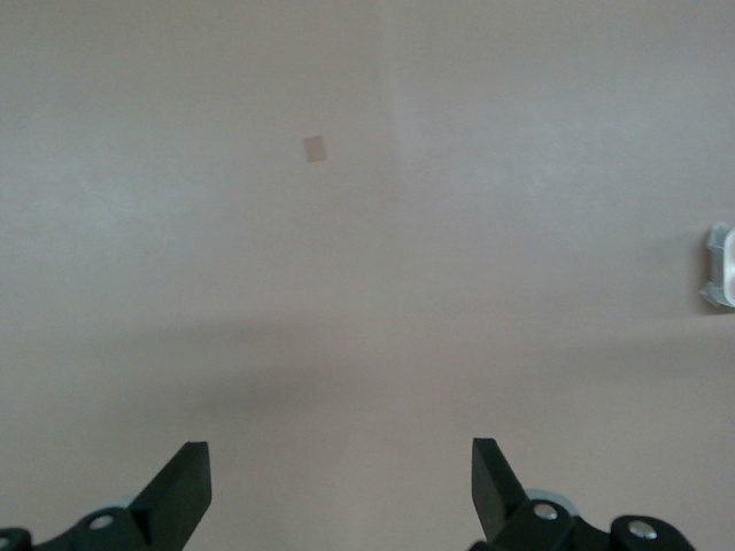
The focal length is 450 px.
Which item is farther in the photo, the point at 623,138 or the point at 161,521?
the point at 623,138

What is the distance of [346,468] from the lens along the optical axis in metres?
0.589

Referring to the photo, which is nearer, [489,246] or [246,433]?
[489,246]

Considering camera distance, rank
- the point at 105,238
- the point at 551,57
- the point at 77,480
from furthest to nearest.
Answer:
the point at 77,480 → the point at 105,238 → the point at 551,57

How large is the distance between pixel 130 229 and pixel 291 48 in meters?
0.302

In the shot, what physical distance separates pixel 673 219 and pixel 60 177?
76.7cm

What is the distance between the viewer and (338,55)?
0.532 metres

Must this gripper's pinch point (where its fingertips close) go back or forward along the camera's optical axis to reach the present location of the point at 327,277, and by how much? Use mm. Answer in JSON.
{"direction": "forward", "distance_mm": 398}

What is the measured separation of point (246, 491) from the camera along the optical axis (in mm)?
598

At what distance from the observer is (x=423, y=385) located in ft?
1.881

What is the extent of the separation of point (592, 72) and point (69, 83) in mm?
637

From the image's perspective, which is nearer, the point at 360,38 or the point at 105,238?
the point at 360,38

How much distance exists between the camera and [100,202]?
22.11 inches

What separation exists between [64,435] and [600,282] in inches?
28.80

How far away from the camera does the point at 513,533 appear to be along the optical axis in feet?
0.324

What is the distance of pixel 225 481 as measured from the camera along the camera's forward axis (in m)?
0.597

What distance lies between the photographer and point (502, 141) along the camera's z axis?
53.7 centimetres

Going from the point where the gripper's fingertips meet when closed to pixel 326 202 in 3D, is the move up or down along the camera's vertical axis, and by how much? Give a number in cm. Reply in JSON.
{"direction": "up", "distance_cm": 15.9}

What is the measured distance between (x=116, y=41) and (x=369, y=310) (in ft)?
1.484

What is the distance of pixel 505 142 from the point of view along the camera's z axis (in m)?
0.537

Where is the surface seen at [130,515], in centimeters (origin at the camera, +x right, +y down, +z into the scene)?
(-5.9, 5.8, 10.8)

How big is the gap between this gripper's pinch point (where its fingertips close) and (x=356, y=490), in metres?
0.481

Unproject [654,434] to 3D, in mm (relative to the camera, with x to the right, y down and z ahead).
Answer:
(366, 199, 570)

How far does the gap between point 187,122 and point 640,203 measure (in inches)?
22.24

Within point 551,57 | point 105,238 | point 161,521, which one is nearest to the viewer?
point 161,521

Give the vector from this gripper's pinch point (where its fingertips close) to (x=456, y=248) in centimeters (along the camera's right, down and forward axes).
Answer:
(11.6, -10.2, 38.9)

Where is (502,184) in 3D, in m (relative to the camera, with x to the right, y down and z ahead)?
(0.160, -0.118, 0.543)
